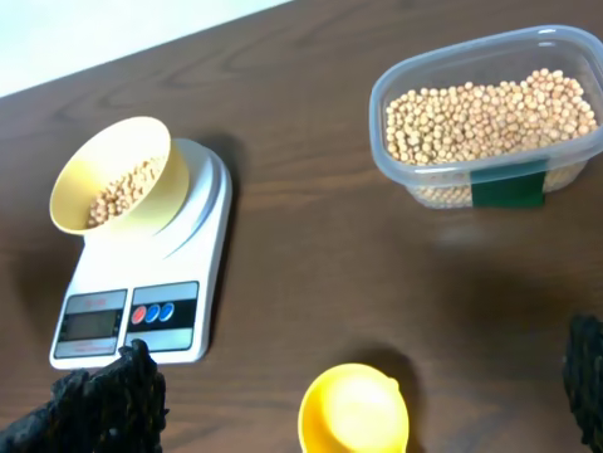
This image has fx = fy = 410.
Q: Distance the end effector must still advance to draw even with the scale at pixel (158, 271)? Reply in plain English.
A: 228 mm more.
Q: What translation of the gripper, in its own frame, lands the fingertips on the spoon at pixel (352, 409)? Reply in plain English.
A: Go 2 mm right, 136 mm down and 109 mm forward.
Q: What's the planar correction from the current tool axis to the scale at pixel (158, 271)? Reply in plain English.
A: The alignment correction needed for the scale at pixel (158, 271) in the gripper's own frame is 164 mm left and 110 mm down.
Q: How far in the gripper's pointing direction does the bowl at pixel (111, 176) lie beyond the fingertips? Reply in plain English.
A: Looks like 297 mm.
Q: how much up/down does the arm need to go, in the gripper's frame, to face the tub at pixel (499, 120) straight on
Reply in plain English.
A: Moving 18 mm up aligns it.
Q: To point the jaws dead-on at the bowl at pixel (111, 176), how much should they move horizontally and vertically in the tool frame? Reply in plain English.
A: The alignment correction needed for the bowl at pixel (111, 176) in the gripper's own frame is 228 mm left and 48 mm down.
